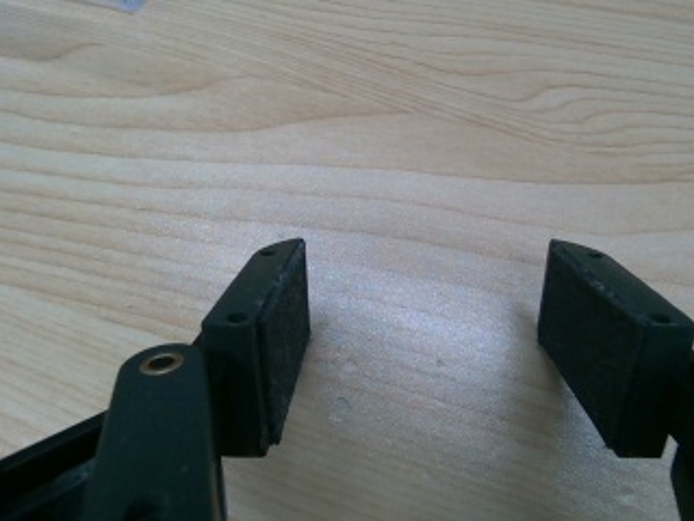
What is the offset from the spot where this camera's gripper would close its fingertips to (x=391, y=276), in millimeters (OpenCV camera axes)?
(-7, -2, 6)

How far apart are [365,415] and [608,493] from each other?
52 mm

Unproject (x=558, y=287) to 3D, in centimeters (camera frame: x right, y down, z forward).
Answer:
(4.0, 0.5, 8.5)

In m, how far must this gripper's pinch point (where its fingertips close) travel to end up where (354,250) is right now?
0.021

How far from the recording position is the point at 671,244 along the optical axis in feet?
0.380

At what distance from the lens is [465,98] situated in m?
0.144

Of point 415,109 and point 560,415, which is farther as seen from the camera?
point 415,109

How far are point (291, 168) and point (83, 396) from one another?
0.075m

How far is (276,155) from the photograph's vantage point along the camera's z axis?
0.453 feet

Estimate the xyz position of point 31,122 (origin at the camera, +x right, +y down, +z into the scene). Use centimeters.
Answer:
(-9.5, -4.2, 15.0)

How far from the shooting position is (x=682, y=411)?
6.4 centimetres

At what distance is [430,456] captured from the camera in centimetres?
9.7

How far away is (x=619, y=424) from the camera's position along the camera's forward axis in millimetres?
69

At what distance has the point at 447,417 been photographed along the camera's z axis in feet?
0.330

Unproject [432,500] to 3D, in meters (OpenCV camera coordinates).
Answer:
(0.017, 0.048, 0.093)

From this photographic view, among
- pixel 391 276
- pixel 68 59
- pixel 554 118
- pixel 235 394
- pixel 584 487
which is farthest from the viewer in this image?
pixel 68 59

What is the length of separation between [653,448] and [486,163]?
8.5cm

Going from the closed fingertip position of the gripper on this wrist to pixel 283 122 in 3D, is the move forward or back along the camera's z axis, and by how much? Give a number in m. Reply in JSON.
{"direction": "forward", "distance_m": 0.033}

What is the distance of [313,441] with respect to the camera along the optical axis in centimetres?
10.1

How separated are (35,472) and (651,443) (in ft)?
0.285

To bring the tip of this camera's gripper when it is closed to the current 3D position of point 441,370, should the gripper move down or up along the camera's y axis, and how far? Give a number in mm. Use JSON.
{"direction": "down", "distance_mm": 18}

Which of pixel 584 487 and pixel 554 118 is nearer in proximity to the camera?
pixel 584 487

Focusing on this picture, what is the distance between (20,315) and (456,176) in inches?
4.55

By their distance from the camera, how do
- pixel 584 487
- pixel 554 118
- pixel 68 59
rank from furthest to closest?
pixel 68 59, pixel 554 118, pixel 584 487

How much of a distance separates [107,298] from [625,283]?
0.114 meters

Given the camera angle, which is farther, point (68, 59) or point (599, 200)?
point (68, 59)

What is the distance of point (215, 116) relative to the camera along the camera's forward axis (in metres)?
0.147
